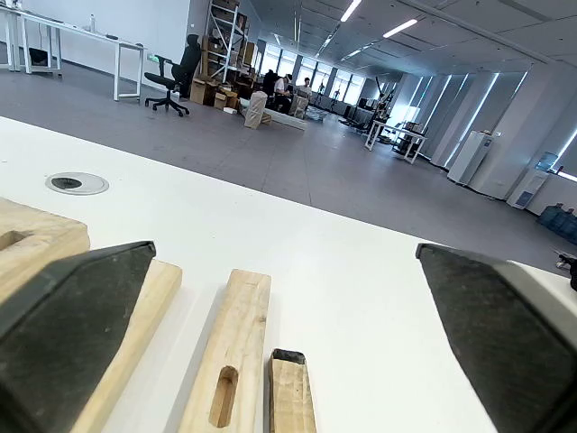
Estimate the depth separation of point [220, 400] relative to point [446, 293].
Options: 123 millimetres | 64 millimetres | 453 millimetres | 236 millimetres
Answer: 64 millimetres
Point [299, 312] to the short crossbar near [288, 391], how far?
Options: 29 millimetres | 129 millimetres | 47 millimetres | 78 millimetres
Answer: 78 millimetres
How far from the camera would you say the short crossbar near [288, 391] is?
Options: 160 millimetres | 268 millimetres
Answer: 160 millimetres
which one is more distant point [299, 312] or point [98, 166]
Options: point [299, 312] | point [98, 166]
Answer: point [98, 166]
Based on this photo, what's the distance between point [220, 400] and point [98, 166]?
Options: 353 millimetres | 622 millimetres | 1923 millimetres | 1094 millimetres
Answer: 353 millimetres
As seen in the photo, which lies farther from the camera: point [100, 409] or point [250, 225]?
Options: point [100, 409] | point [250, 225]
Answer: point [250, 225]
